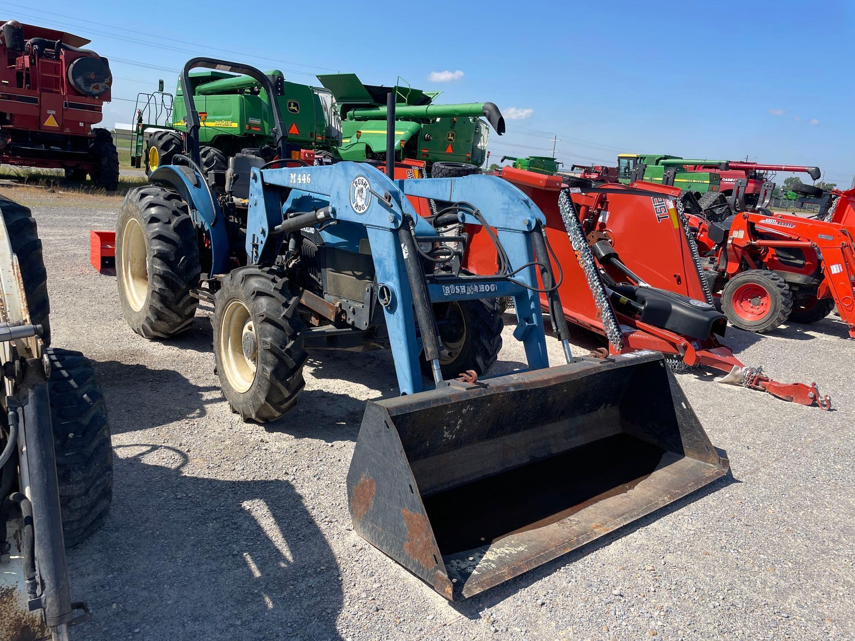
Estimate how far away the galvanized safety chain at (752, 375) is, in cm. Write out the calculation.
Edges: (742, 373), (762, 373)
Actual size: about 19.2 cm
Size in pixels = 762 - 742 = 20 px
Focal length: about 640 px
Distance = focal length * actual size / size in pixels = 640 * 19.2 / 20 = 614.4 cm
